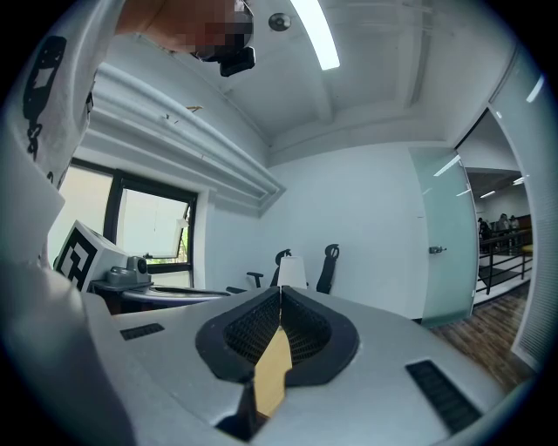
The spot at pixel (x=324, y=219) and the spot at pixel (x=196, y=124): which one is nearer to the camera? spot at pixel (x=196, y=124)
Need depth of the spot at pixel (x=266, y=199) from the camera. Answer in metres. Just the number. 2.19
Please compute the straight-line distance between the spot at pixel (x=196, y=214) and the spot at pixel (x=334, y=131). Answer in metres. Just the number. 2.43
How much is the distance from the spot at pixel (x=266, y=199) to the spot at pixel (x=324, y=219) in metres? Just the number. 1.02
